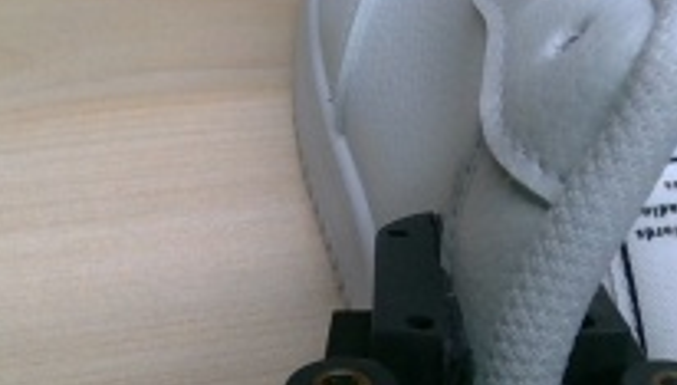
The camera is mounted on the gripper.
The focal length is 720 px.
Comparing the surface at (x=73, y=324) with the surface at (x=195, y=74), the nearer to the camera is the surface at (x=73, y=324).
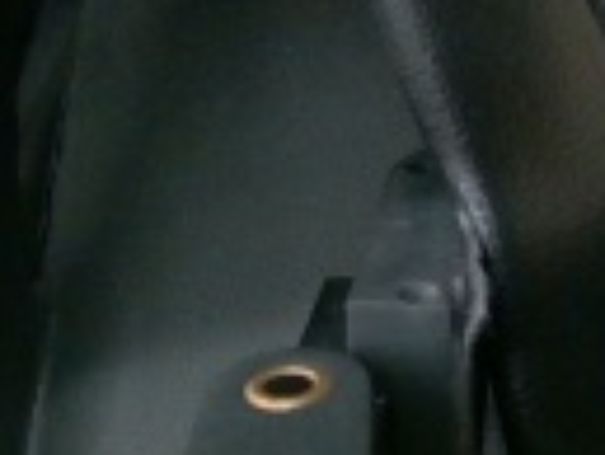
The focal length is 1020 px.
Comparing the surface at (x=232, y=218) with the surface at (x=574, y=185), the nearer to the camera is the surface at (x=574, y=185).
